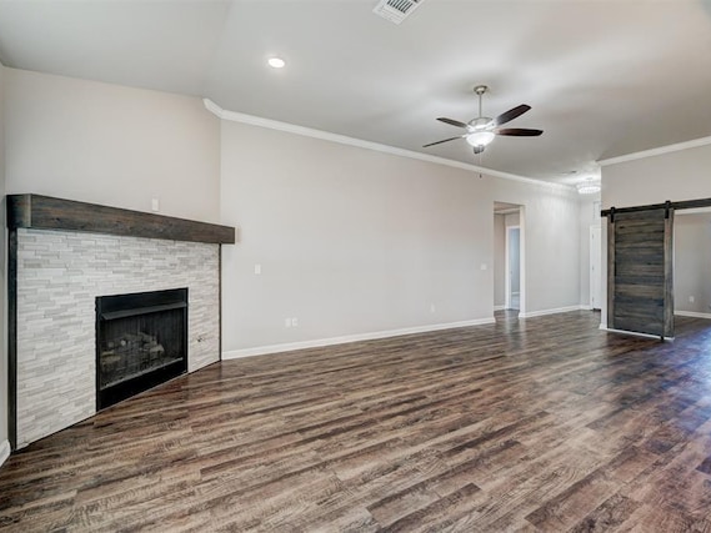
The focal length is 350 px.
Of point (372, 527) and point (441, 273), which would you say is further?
point (441, 273)

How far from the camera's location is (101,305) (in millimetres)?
2972

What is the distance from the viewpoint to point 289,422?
272 cm

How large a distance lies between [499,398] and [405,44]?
3.25 m

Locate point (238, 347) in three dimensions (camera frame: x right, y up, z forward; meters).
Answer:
(-1.51, -1.05, 4.48)

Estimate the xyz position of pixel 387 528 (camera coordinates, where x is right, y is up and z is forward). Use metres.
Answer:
(0.16, -1.24, 1.63)

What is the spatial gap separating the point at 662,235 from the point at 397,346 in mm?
4654

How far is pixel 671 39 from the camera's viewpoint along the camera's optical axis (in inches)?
109

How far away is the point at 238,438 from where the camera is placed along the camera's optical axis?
2475 millimetres

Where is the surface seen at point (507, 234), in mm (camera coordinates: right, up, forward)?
(4110, 873, 9196)

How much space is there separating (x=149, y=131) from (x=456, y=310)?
5.49m

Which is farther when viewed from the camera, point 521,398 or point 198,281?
point 198,281

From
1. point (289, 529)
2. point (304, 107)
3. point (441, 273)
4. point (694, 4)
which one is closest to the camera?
point (289, 529)

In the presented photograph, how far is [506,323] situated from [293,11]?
20.7ft

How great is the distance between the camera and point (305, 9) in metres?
2.56

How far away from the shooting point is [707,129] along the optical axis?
468 cm

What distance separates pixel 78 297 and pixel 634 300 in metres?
7.60

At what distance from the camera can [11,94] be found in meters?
2.57

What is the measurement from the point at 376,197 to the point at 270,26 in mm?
3106

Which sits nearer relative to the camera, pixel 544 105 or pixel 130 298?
pixel 130 298

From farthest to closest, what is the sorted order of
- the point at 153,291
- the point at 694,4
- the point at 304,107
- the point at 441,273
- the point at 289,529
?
the point at 441,273 > the point at 304,107 > the point at 153,291 > the point at 694,4 > the point at 289,529

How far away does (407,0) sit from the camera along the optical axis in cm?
241

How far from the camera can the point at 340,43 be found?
2953mm
